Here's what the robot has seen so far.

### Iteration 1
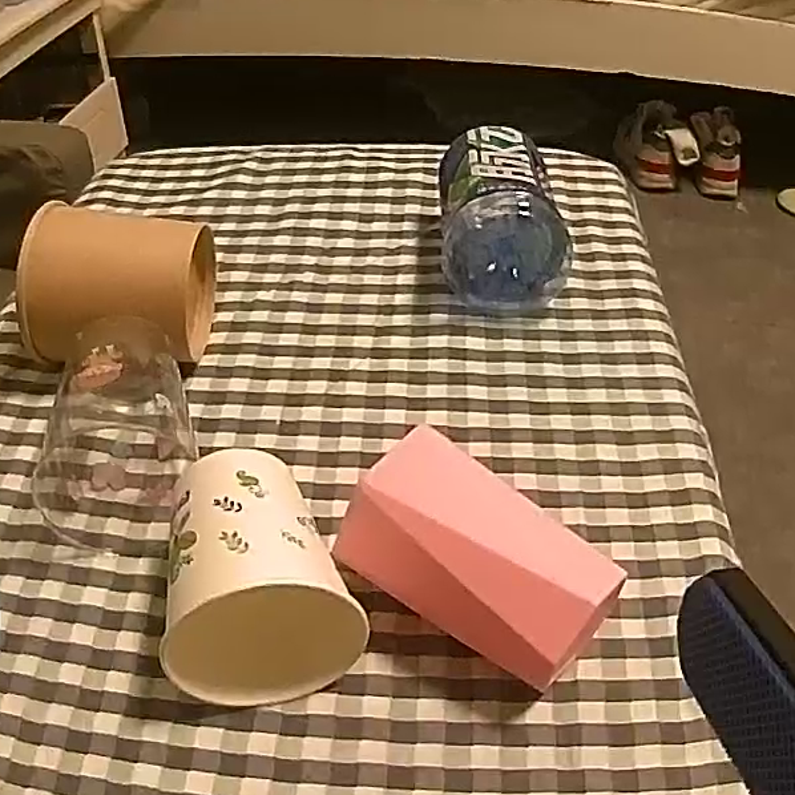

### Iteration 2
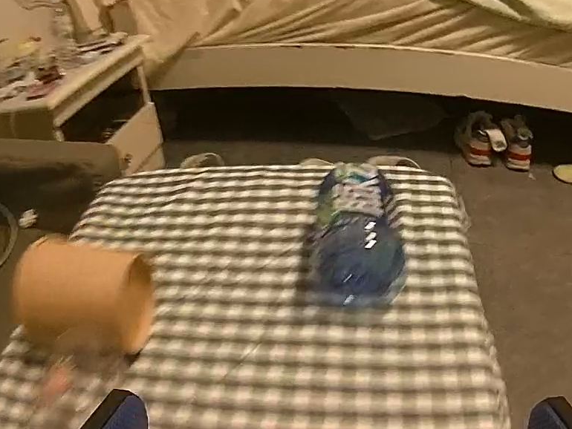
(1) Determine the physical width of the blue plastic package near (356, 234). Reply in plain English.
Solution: 7.3 cm or so.
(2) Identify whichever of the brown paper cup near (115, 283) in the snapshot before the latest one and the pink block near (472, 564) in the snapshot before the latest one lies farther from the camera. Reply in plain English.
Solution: The brown paper cup is deeper.
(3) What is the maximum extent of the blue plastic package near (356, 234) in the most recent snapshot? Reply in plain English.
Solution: Around 11.8 cm, longest side.
